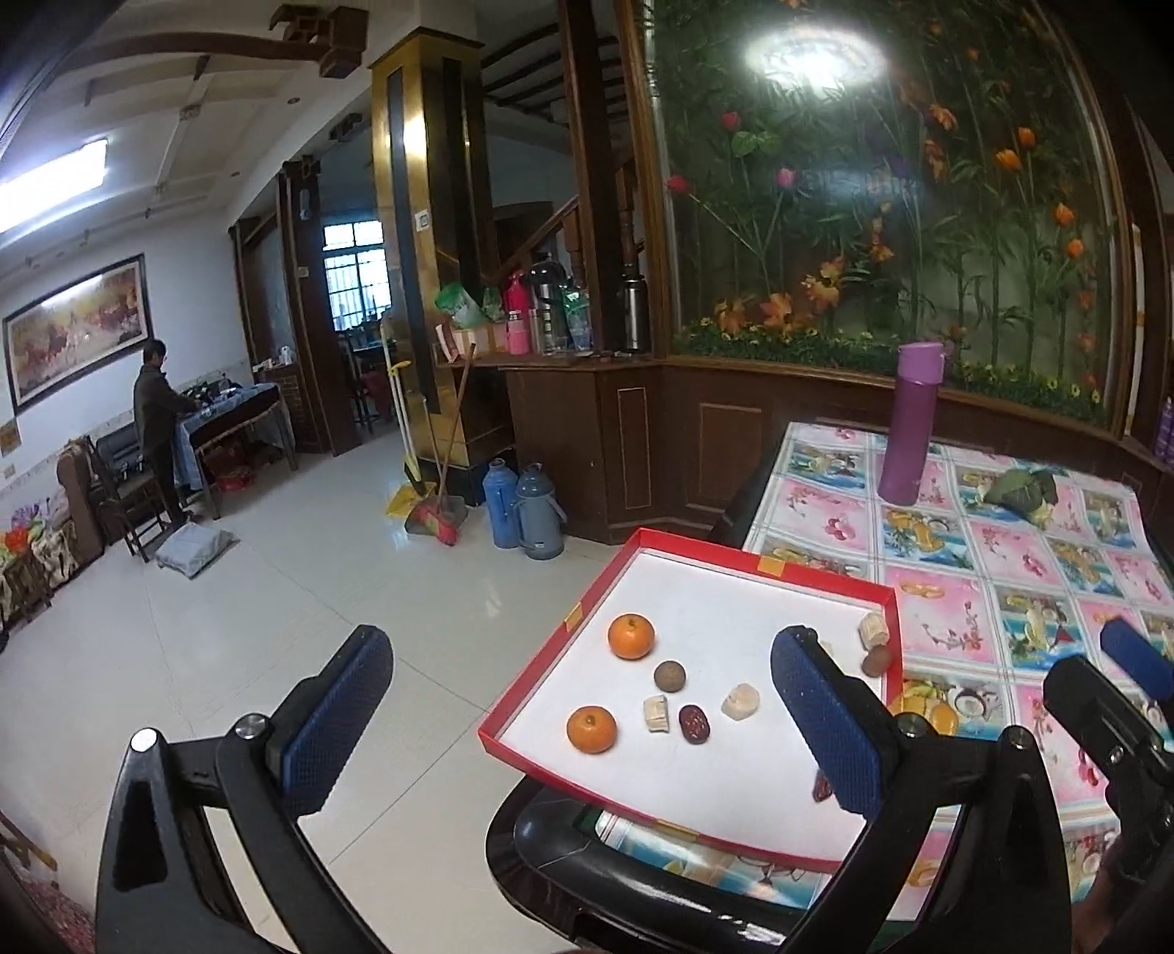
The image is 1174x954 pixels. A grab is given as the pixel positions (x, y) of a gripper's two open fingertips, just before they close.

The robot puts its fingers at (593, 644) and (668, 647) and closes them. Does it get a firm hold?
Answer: Yes

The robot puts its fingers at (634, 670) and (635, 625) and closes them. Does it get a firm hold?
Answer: Yes

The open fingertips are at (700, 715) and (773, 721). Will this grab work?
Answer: No

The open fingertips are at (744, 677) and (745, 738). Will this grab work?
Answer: Yes

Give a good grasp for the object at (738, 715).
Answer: [[709, 696], [770, 716]]

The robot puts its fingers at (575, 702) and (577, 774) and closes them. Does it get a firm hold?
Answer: Yes

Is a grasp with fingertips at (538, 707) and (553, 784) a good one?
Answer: No

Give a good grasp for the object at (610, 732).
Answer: [[551, 737], [632, 734]]

